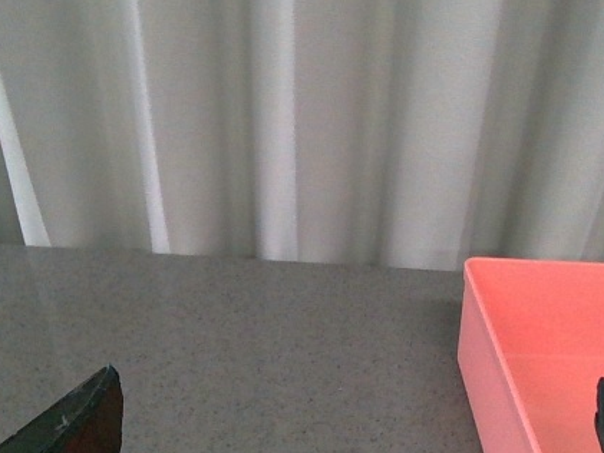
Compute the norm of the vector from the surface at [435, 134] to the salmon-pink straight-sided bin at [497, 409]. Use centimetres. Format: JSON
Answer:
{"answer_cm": 32.0}
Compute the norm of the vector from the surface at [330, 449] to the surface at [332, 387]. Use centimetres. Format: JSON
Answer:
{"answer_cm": 6.9}
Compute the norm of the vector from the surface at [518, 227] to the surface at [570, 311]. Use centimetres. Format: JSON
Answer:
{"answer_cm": 19.9}
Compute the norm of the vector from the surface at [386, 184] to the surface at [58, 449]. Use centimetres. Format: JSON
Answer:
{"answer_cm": 63.3}
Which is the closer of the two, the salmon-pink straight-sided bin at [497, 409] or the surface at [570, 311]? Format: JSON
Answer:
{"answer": "salmon-pink straight-sided bin at [497, 409]"}
